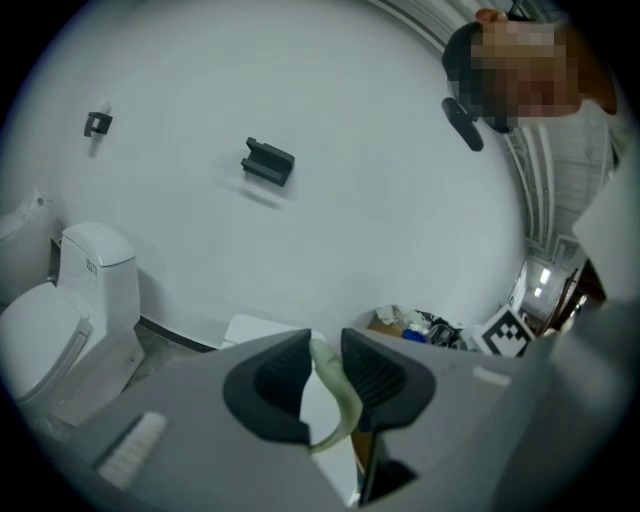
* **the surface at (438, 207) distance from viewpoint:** 27 in.
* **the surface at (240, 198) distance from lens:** 20 in.
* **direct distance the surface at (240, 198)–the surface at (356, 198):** 18 in.
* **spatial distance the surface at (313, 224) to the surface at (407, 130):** 26 in.
